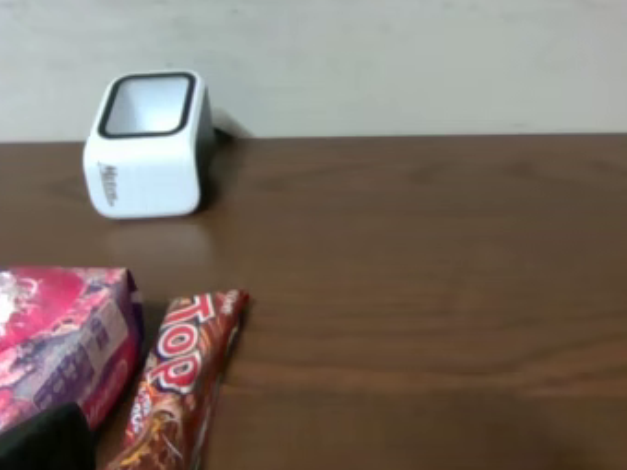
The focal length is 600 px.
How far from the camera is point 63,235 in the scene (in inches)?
19.41

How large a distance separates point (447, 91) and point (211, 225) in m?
0.26

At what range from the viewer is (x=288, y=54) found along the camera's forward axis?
56.8 centimetres

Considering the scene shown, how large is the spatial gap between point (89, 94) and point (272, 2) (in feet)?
0.70

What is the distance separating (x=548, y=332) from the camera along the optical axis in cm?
33.8

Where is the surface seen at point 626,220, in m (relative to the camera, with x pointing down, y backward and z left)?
(-0.011, -0.429, -0.237)

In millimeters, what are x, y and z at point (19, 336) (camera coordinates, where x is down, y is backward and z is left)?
(47, -291, 134)

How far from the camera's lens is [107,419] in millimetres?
319

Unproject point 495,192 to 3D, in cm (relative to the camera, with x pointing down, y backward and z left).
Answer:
(-3.5, -48.3, -15.1)

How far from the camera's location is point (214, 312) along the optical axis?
354 mm

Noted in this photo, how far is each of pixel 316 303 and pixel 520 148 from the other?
280 millimetres

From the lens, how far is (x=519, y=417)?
0.955 ft

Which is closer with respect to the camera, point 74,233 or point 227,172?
point 74,233

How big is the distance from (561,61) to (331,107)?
0.22 meters

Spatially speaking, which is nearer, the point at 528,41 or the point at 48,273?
the point at 48,273

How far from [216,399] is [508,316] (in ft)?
0.58

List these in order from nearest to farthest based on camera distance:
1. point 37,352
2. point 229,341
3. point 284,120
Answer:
point 37,352 → point 229,341 → point 284,120

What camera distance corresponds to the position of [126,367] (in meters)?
0.33

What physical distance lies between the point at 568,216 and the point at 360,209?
6.41 inches

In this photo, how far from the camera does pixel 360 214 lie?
1.550 ft

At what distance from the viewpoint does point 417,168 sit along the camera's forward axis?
531mm

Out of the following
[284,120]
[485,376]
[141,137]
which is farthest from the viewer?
[284,120]
